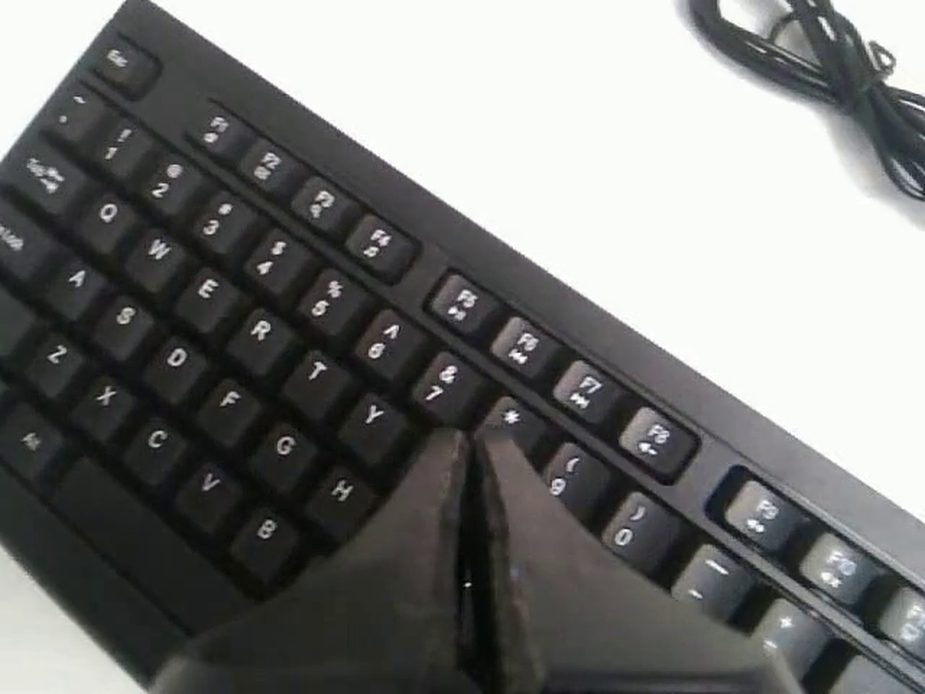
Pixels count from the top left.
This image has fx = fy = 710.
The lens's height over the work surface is 199 mm.
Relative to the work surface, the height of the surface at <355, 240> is 22 mm.
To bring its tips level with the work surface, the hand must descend 75 mm.
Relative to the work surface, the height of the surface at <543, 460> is 23 mm.
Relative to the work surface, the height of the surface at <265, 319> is 20 mm.
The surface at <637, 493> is 24 mm above the work surface.
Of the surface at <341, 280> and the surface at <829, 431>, the surface at <829, 431> is lower.
